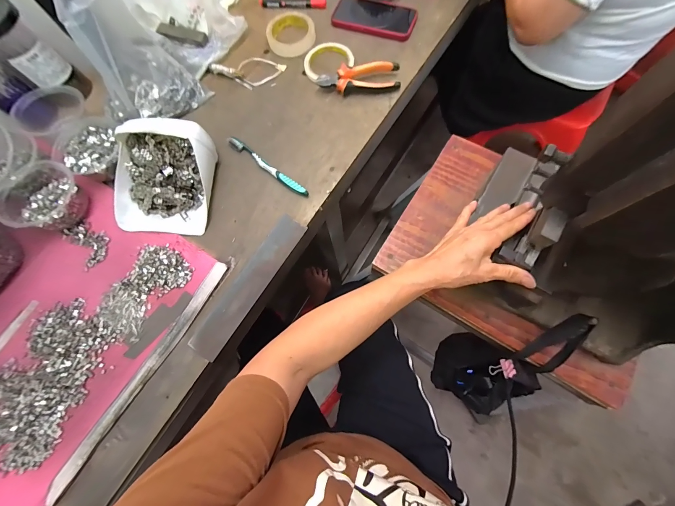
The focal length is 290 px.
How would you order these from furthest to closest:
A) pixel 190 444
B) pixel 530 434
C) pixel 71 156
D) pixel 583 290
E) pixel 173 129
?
pixel 530 434 → pixel 71 156 → pixel 173 129 → pixel 583 290 → pixel 190 444

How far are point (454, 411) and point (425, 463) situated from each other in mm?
617

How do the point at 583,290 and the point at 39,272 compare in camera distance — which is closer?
the point at 583,290

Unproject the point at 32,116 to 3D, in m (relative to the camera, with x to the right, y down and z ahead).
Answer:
(-0.567, -0.255, 0.541)

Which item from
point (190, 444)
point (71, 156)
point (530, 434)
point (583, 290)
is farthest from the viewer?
point (530, 434)

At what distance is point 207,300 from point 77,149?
0.349 metres

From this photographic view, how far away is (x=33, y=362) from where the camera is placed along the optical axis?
42.9 cm

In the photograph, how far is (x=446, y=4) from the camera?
1.949 feet

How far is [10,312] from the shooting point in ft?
1.515

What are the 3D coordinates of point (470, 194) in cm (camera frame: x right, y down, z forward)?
(23.3, -10.3, 51.0)

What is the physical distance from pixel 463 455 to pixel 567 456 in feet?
1.062

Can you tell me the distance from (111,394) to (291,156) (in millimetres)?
455

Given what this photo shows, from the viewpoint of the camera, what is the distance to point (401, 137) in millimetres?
1322

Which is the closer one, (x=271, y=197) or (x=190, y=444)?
(x=190, y=444)

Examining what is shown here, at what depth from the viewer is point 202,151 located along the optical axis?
1.507 feet

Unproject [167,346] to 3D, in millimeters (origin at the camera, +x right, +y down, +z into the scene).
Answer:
(-254, 139, 433)

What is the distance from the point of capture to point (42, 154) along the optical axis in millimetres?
485

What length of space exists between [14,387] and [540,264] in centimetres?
74.9

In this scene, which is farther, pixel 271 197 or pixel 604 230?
pixel 271 197

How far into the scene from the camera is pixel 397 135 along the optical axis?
4.329 feet

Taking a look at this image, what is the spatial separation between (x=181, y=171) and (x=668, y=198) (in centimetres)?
56.5

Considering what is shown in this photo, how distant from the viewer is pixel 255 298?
0.449 m

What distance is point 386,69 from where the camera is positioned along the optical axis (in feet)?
1.779
